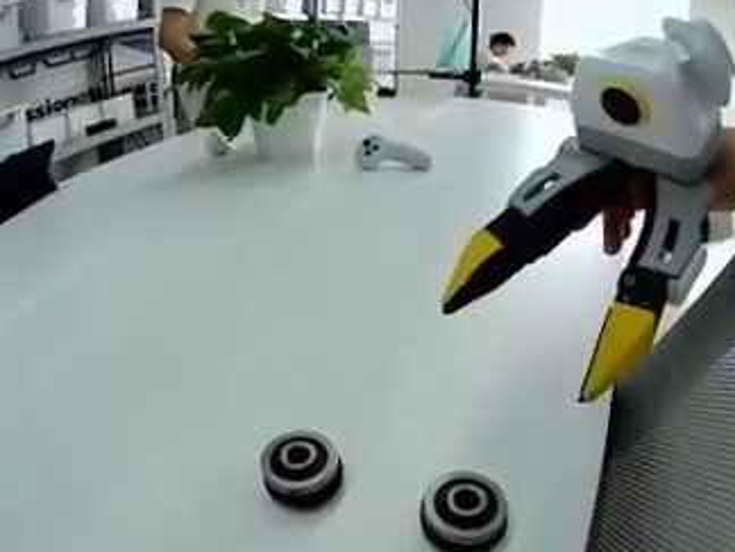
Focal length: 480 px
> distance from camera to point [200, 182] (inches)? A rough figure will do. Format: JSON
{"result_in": 32}
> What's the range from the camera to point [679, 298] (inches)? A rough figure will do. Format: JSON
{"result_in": 8}
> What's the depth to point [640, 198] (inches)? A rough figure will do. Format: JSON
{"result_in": 10}
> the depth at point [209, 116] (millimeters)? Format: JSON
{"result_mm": 831}
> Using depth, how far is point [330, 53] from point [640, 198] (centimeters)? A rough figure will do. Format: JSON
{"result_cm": 69}
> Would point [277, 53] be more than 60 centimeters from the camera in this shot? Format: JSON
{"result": true}
